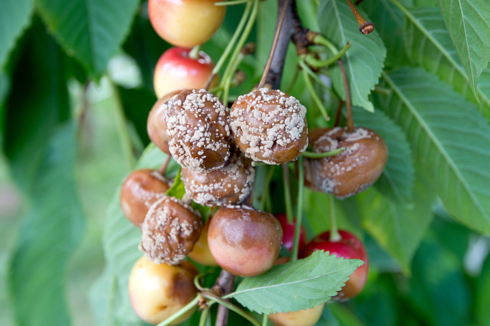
Depth to the cherry stem @ (298,211), please. [m] A rough figure will do. Return JSON.
Answer:
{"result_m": 0.20}
Is the cherry @ (197,130) in front of the ripe red cherry @ (346,252), as seen from the camera? Return JSON.
Answer:
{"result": true}
how far between the cherry @ (197,130) and the ripe red cherry @ (346,252)
[m] A rough figure will do. Return JSON.
Answer:
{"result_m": 0.07}
Point (127,0) or point (187,11): which one is farther away from the camera? Return JSON.
Answer:
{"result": "point (127,0)"}
In this picture, how far from the camera is point (349,64) (m)? A rough figure will do. Return JSON.
Answer:
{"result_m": 0.20}
When you look at this picture and think about how far things are from the camera, which would you say is nearer, point (397,146) or the green leaf @ (295,284)? Return JSON.
Answer:
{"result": "green leaf @ (295,284)"}
